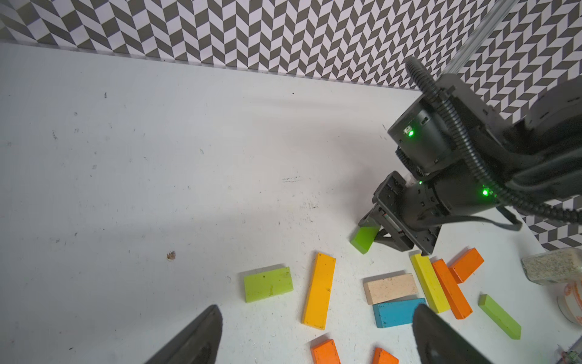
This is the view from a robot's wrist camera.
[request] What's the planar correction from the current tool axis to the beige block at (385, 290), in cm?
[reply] right: 11.8, then down: 17.2
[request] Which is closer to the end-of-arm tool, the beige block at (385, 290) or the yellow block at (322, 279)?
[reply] yellow block
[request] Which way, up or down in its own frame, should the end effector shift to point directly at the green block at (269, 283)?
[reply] down
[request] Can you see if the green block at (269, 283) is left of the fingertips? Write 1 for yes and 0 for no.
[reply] 1
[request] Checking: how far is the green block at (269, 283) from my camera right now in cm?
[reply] 26.0
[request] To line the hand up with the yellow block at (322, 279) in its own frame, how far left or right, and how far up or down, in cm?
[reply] right: 2.2, then down: 14.2
